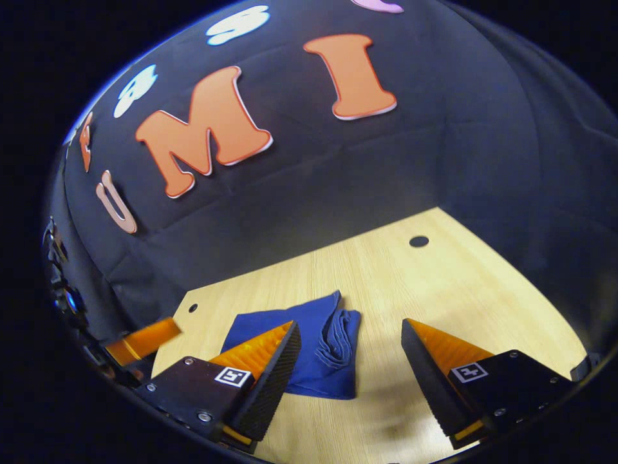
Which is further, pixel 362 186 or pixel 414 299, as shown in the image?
pixel 362 186

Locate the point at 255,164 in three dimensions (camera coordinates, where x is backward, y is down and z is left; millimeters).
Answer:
(-441, -173, 128)

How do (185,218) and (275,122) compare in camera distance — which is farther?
(185,218)

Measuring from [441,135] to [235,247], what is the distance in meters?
0.673

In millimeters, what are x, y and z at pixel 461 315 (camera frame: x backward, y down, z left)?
(-216, 140, -217)

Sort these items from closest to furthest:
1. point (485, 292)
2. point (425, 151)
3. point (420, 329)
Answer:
point (420, 329)
point (485, 292)
point (425, 151)

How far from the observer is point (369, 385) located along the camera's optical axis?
0.192m

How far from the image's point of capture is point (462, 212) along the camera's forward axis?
497mm

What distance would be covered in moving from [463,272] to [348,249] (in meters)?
0.294

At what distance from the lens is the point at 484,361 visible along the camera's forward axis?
0.051 meters

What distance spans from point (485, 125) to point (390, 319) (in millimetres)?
631

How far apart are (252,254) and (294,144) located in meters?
0.371

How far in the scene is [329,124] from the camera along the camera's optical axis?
1.276ft

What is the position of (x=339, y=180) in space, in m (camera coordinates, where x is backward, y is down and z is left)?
(-0.472, -0.138, -0.070)

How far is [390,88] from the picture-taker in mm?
329

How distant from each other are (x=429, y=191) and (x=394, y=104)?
0.923ft

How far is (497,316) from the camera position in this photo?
6.85 inches

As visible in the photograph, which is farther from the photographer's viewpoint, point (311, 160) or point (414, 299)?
point (311, 160)

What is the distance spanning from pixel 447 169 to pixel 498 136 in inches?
9.29

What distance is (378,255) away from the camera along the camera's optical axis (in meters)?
0.438

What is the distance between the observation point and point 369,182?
0.474m

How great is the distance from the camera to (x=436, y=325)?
0.227 metres

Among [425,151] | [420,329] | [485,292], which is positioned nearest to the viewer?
[420,329]
